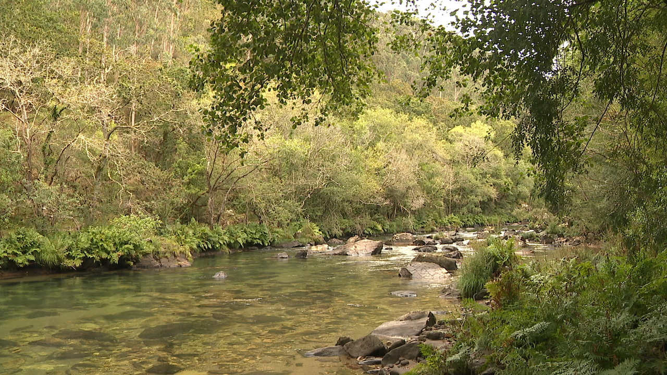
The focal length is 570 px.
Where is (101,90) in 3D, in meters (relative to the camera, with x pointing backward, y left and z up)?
(-23.38, 9.55, 4.01)

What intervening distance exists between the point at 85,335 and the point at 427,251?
20.0 m

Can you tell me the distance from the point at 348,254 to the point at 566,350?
2327cm

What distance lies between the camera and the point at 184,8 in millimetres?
54812

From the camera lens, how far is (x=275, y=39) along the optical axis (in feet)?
24.0

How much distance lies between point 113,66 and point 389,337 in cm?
2285

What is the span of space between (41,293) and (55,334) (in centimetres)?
605

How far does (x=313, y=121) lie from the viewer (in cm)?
3753

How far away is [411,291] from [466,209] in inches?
1724

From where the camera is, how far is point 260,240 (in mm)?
33344

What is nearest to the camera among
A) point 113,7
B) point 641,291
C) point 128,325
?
point 641,291

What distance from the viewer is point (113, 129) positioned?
84.5ft

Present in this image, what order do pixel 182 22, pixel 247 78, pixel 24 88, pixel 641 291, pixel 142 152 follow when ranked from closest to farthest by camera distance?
pixel 641 291, pixel 247 78, pixel 24 88, pixel 142 152, pixel 182 22

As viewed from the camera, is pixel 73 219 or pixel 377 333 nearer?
pixel 377 333

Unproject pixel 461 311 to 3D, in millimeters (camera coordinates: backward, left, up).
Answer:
(-12195, -2753, -2674)

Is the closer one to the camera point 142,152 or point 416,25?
point 416,25

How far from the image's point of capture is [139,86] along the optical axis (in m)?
27.7

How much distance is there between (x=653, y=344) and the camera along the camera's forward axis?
5496 mm

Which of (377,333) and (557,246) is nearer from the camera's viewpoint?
(377,333)

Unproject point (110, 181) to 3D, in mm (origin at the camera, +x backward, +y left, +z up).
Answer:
(-28125, 11055, 297)

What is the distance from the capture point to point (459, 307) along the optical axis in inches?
465

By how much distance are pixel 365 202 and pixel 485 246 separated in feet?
85.6

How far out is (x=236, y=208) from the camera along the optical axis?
35281mm
